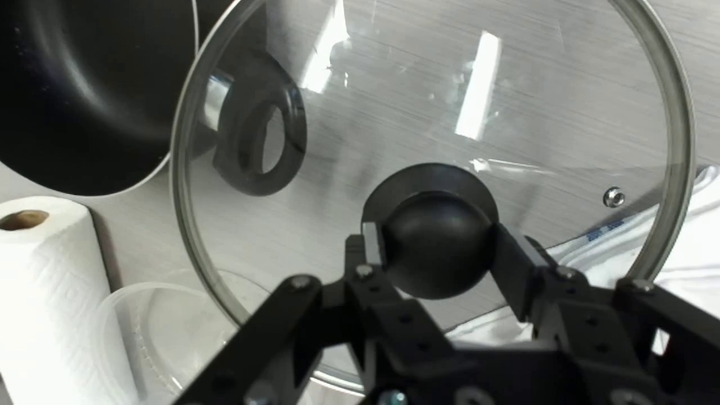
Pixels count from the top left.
Which has the lower depth value, the point at (345, 139) or the point at (157, 297)?
=> It's the point at (345, 139).
Checking: how far is the point at (480, 114) from my camera right now, in centimetres?
=> About 29 centimetres from the camera.
From where the camera is, is the point at (212, 309) the more distant one compared to the point at (408, 137)?
=> yep
The point at (315, 162) to the point at (515, 115), how far, in centimetres?
=> Best guess: 16 centimetres.
What depth would a depth sensor at the camera report for the point at (315, 162), in centimetres?
=> 34 centimetres or so.
How far away from the viewer does the point at (515, 115) sit, in centimetres?
=> 28 centimetres, roughly.
In the actual world, the point at (212, 309) is how far from the point at (345, 139), in centimetres?
=> Roughly 25 centimetres in a straight line.
Q: distance between the point at (157, 297) and the point at (408, 137), in centimetres?
=> It comes to 34 centimetres.
